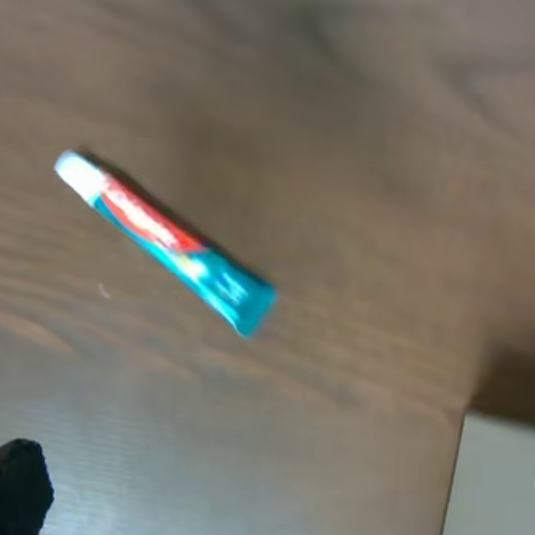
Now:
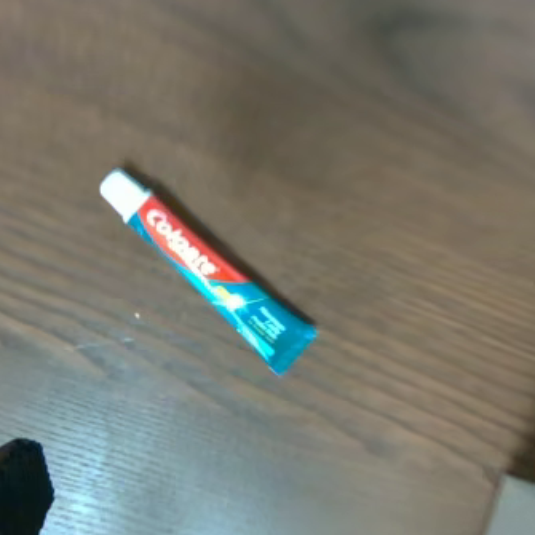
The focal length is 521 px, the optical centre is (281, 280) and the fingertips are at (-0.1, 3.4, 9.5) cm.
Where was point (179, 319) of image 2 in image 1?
[144, 291]
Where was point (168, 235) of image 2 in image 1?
[129, 211]
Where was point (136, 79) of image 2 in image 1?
[82, 74]
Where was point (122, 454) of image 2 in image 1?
[97, 429]
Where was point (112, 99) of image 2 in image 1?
[61, 94]
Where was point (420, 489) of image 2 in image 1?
[390, 437]
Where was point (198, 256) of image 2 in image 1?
[159, 228]
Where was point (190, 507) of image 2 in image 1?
[170, 474]
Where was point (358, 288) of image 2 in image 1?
[308, 250]
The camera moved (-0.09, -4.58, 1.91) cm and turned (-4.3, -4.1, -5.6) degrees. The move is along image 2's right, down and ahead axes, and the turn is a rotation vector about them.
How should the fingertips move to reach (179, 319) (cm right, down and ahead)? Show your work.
Match in image 1: (144, 291)
Lens distortion: small
Without the rotation = (144, 291) rotated by (4.3, 4.1, 5.6) degrees = (184, 241)
Shift in y = 241 - 319 = -78 px
Pixels from centre = 241 - 280 = -39 px
Depth = (focal length · move down - pixels from centre · move ahead) / shift = (521 · (-4.58) - (-39) · 1.91) / (-78) = (-2386.18 - (-74.49)) / (-78) = -2311.69 / (-78) = 29.6 cm
Right of the camera = (x - centre x) · depth / focal length = (179 - 281) · 29.6 / 521 = -5.8 cm
Down from the camera = (y - centre y) · depth / focal length = (319 - 280) · 29.6 / 521 = 2.2 cm
Offset = (right, down, depth) - fingertips = (-5.8, 2.2, 29.6) - (-0.1, 3.4, 9.5) = (-5.7, -1.2, 20.1) cm
Would the fingertips close on that exact spot? no
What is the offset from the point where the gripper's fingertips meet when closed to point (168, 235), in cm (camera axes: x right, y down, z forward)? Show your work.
Match in image 1: (129, 211)
Lens distortion: small
Without the rotation = (129, 211) rotated by (4.3, 4.1, 5.6) degrees = (176, 160)
Shift in y = 160 - 235 = -75 px
Pixels from centre = 160 - 280 = -120 px
Depth = (focal length · move down - pixels from centre · move ahead) / shift = (521 · (-4.58) - (-120) · 1.91) / (-75) = (-2386.18 - (-229.2)) / (-75) = -2156.98 / (-75) = 28.8 cm
Right of the camera = (x - centre x) · depth / focal length = (168 - 281) · 28.8 / 521 = -6.2 cm
Down from the camera = (y - centre y) · depth / focal length = (235 - 280) · 28.8 / 521 = -2.5 cm
Offset = (right, down, depth) - fingertips = (-6.2, -2.5, 28.8) - (-0.1, 3.4, 9.5) = (-6.1, -5.9, 19.3) cm
Would the fingertips close on that exact spot? no
